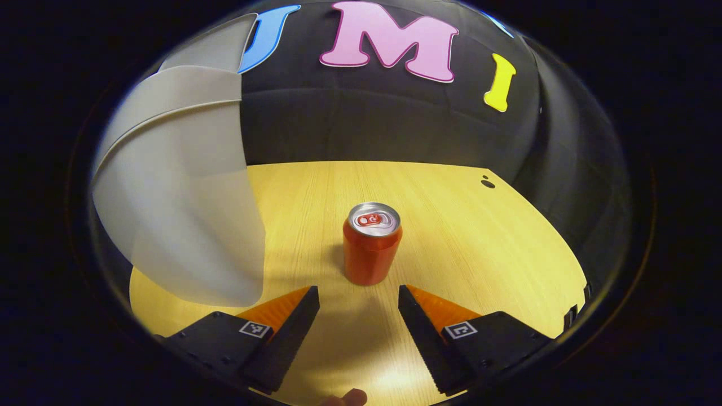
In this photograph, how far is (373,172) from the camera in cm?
50.7

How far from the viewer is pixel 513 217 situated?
394 mm

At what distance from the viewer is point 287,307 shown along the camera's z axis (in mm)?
103

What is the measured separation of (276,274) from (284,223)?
0.124 m

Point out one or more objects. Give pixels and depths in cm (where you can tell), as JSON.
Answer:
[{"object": "table", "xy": [479, 237], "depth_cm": 32.8}, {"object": "upright pop can", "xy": [371, 243], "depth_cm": 18.1}, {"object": "bin", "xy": [180, 192]}]

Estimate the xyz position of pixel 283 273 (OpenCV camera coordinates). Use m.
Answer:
(-0.119, 0.111, 0.239)

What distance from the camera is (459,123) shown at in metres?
0.456

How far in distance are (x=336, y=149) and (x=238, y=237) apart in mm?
416

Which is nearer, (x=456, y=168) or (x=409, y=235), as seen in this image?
(x=409, y=235)

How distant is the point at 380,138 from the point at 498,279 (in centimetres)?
50.2

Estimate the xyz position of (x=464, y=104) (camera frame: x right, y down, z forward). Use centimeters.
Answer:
(31.3, -36.4, 39.7)

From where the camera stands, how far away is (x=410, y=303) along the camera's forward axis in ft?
0.376

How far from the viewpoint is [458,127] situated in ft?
1.547

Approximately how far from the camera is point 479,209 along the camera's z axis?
41.0 cm

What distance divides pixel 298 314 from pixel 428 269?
0.230 meters

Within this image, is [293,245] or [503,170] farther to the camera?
[503,170]

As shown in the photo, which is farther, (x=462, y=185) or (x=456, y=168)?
(x=456, y=168)

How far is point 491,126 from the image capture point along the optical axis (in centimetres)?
46.8
